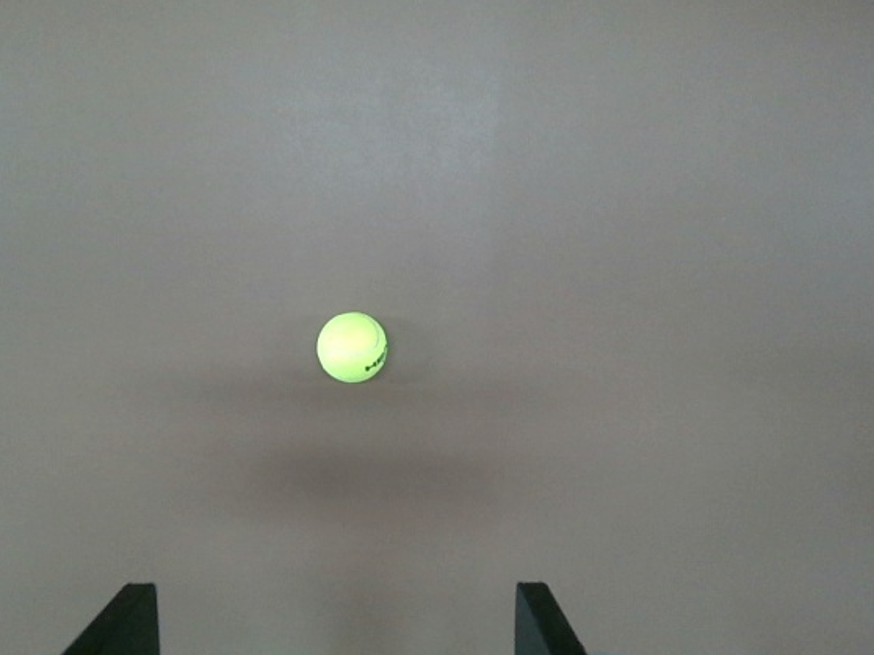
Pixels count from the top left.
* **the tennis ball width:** 6.5 cm.
